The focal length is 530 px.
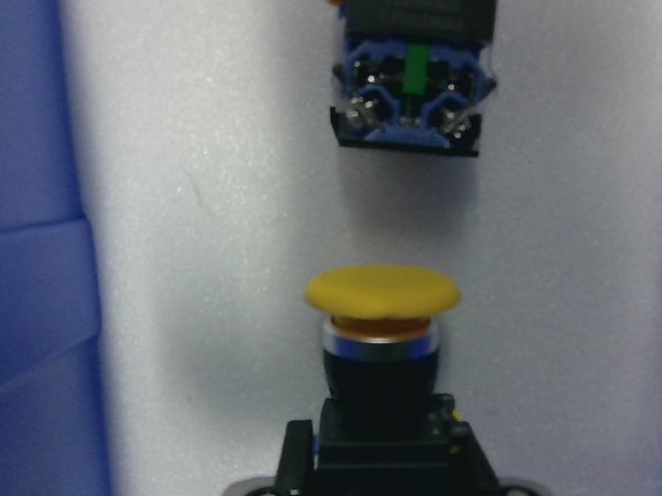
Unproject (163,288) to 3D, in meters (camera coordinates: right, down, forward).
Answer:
(-0.054, 0.013, 0.174)

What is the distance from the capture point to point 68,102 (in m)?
0.165

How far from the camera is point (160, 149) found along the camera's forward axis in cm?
16.8

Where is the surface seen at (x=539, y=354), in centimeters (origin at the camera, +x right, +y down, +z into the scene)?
(6.9, 3.5, 17.4)

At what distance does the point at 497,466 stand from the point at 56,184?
0.166 metres

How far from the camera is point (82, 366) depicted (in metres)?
0.168

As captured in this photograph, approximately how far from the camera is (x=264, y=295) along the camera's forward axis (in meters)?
0.174

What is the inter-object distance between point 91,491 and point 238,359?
6.1 cm

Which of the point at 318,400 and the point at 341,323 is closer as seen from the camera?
the point at 341,323

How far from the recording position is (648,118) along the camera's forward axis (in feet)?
0.537

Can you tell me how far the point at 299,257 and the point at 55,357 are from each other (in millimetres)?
76

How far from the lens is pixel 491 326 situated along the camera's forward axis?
17.3 centimetres

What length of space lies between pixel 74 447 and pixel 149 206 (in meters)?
0.077

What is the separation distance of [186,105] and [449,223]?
0.295 feet

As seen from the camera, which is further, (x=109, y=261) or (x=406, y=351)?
(x=109, y=261)

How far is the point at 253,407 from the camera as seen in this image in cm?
17.8

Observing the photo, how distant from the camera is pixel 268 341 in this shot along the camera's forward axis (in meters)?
0.176

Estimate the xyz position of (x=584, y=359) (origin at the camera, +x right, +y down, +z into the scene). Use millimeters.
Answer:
(84, 37, 174)

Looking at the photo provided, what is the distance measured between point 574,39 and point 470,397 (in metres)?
0.117

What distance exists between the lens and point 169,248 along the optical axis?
0.172 m

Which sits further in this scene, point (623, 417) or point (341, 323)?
point (623, 417)
